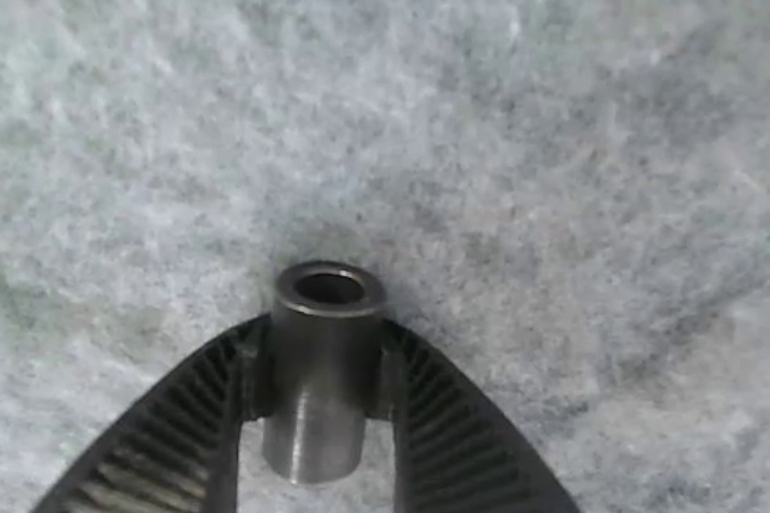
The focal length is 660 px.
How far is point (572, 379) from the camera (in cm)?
12.2
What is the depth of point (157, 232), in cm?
11.1
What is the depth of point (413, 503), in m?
0.084
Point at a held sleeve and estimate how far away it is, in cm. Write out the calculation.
Pixel: (321, 385)
Endpoints: (324, 262), (324, 482)
Size in pixels = 482 - 262 = 220 px
Actual size ~ 3.8 cm
Distance from the camera = focal length * actual size / size in pixels = 660 * 3.8 / 220 = 11.4 cm
